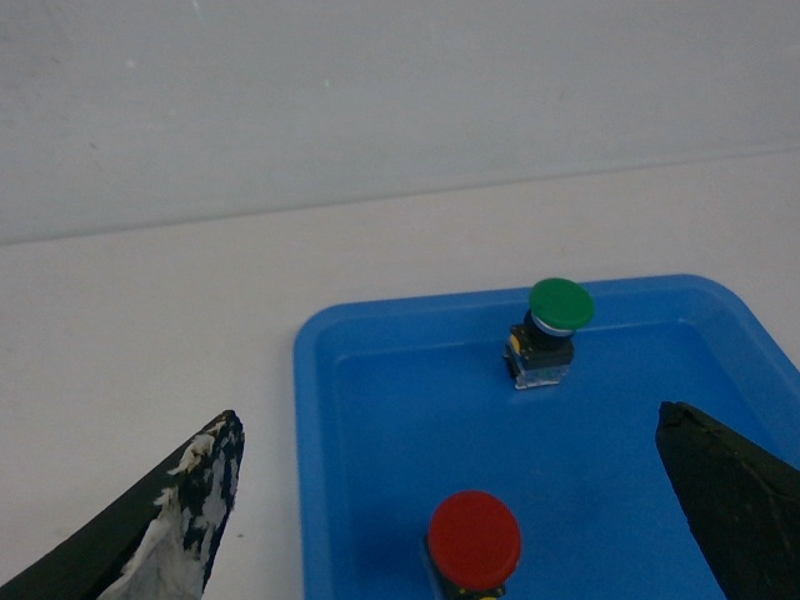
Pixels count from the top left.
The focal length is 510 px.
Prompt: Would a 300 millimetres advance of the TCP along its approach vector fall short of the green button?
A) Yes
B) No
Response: B

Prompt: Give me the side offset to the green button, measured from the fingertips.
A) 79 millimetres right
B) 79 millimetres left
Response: A

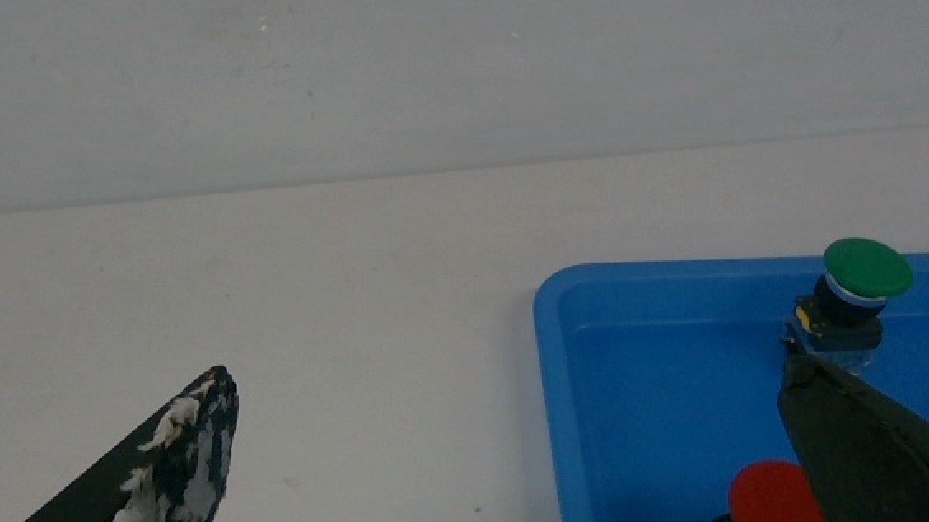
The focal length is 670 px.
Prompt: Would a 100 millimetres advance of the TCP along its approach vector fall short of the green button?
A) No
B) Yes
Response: B

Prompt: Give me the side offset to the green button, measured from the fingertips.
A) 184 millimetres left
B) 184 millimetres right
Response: B

